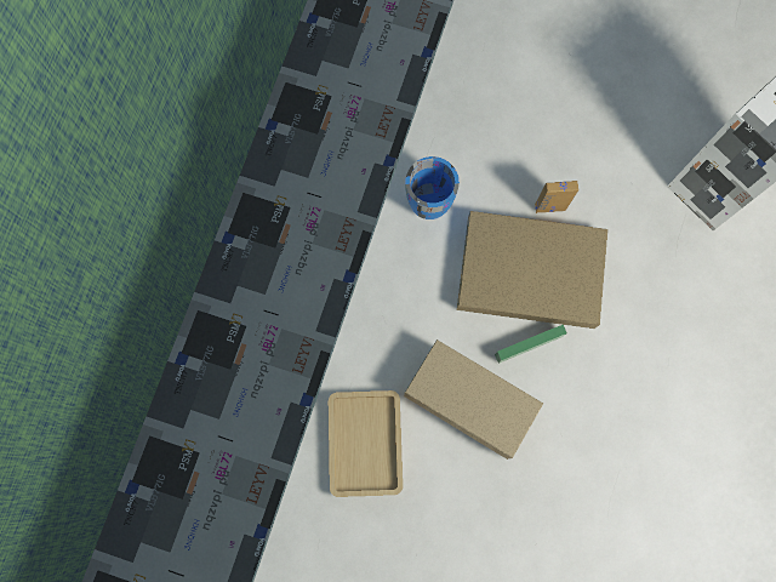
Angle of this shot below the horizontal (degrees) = 77
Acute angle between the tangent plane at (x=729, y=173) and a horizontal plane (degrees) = 90
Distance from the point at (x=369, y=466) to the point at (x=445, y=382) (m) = 0.113
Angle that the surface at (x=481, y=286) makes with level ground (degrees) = 0
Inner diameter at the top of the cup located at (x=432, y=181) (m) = 0.045
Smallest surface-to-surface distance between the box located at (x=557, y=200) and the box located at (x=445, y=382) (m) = 0.177
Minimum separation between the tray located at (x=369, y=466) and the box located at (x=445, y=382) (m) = 0.005
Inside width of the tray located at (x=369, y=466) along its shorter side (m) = 0.060
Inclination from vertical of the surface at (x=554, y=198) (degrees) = 0
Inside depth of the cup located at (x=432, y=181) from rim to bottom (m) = 0.054
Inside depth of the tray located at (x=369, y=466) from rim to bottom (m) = 0.009
